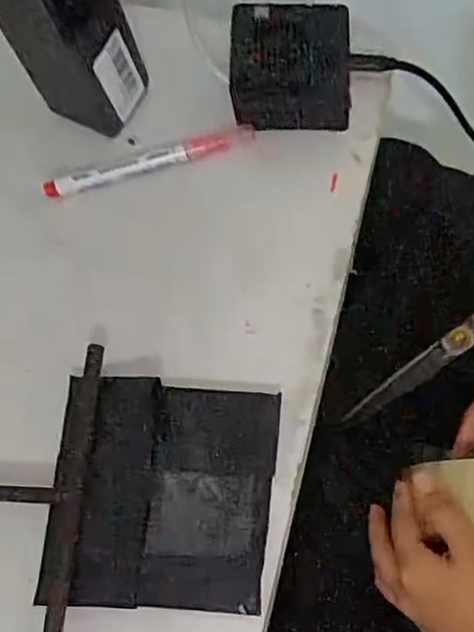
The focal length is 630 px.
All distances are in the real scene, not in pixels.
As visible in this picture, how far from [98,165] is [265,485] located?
0.242m

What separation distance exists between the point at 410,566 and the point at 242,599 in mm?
102

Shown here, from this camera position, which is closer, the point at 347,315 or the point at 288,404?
the point at 288,404

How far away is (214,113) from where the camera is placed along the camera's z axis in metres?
0.484

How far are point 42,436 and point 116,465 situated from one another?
0.058 meters

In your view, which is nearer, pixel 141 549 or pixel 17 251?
pixel 141 549

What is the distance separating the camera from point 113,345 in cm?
42.2

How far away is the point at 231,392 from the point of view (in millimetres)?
390

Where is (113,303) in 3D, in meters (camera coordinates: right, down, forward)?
(-0.074, -0.002, 0.438)

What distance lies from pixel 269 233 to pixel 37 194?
15.3cm

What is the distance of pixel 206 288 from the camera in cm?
42.8

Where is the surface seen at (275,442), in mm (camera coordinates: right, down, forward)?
(24, 77, 372)

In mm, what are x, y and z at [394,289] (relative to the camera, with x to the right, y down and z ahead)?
(123, -17, 486)

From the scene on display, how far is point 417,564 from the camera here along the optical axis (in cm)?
34.4

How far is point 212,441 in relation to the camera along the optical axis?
14.76 inches

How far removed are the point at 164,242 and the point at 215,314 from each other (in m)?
0.059

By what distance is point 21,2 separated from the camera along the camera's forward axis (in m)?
0.405

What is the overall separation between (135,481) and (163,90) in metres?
0.273

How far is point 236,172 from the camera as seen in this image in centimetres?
45.9

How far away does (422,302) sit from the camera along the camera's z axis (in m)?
0.483
